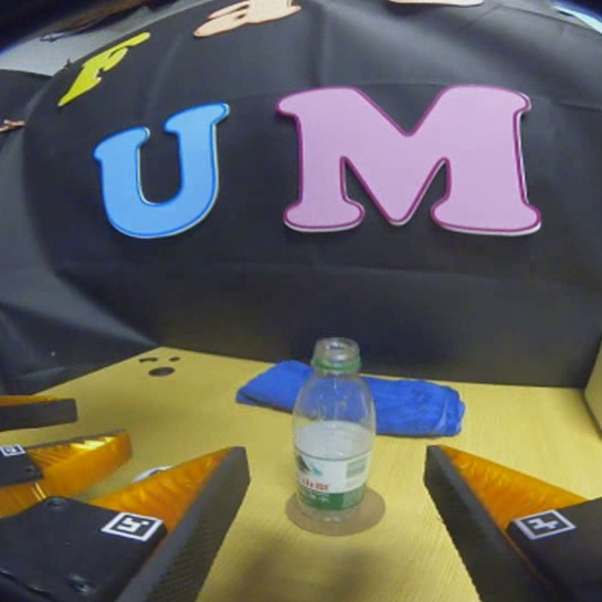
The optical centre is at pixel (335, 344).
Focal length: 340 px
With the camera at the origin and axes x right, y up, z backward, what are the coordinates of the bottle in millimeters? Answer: (-2, -49, -218)
